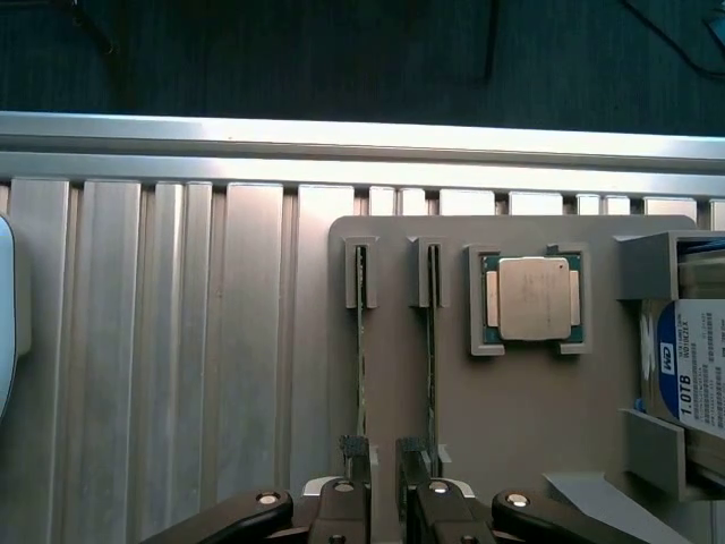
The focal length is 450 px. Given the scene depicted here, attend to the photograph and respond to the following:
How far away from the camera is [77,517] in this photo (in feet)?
0.78

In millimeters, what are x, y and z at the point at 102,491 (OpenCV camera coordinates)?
(-140, 116, 238)

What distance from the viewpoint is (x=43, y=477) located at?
23.8cm

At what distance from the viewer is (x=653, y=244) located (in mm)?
220

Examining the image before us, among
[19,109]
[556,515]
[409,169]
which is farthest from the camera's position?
[19,109]

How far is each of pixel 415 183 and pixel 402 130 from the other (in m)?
0.03

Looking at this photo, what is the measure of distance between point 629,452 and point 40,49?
4.637 feet

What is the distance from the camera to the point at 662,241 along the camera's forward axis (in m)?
0.21

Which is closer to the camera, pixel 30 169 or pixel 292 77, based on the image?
pixel 30 169

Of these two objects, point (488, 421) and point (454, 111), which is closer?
point (488, 421)

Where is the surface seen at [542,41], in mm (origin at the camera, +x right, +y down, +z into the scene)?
(468, -612, 1147)

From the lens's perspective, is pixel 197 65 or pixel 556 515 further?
pixel 197 65

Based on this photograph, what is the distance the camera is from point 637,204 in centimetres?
26.0

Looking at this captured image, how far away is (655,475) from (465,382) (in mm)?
102

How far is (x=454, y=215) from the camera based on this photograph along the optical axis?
247 mm

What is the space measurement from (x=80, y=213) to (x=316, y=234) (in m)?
0.13

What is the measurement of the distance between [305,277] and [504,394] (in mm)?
126

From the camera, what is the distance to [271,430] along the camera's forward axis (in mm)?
243

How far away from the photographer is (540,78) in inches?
44.87

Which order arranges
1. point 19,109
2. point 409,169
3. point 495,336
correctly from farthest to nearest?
point 19,109, point 409,169, point 495,336

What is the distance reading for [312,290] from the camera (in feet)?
0.81

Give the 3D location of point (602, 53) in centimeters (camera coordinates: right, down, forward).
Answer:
(63.0, -58.5, 115.5)

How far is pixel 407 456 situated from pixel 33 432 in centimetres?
22.0
